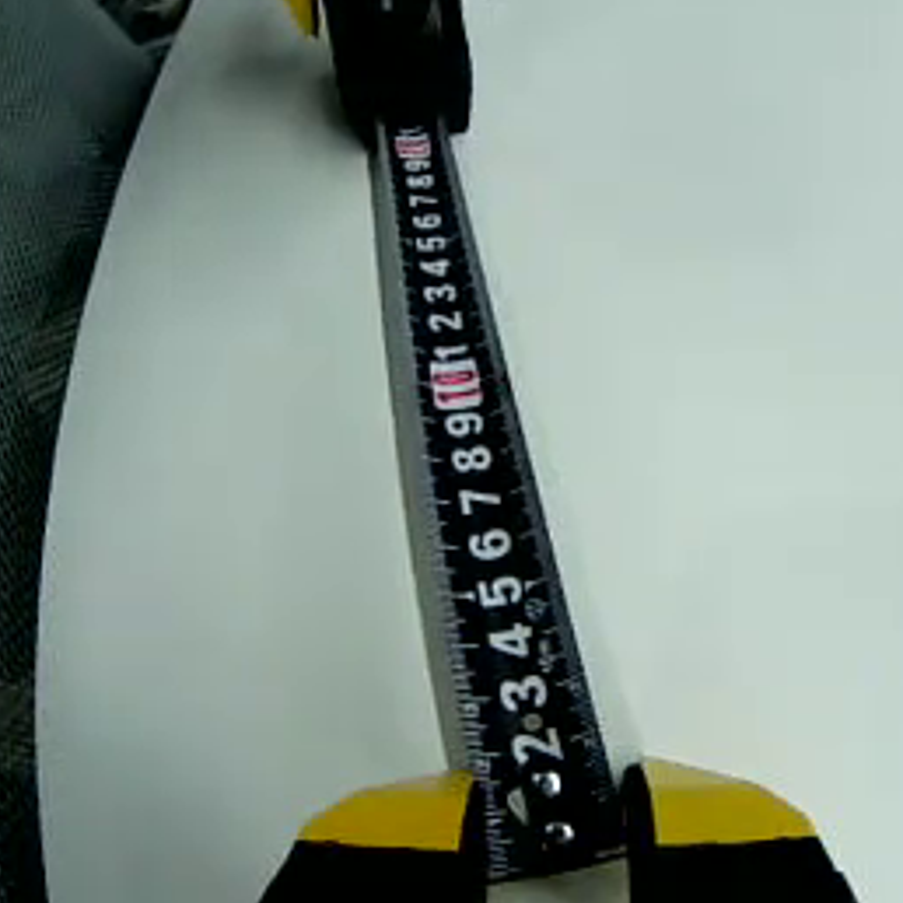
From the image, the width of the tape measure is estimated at 26 mm.
